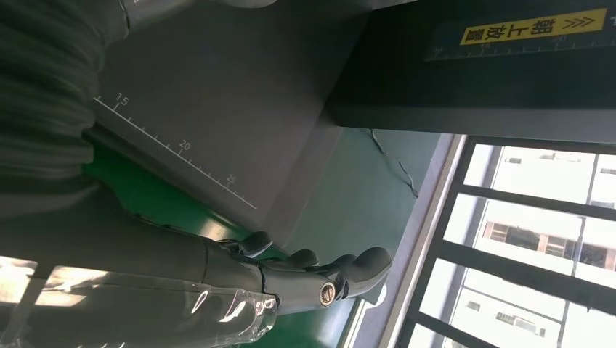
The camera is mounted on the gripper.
farther from camera (pixel (527,93) vs pixel (375,69)): pixel (375,69)
d(pixel (347,156), pixel (399,195)): 151 millimeters
pixel (500,225) camera range: 1843 millimeters
far object pixel (347,156) vs pixel (405,286): pixel (405,286)
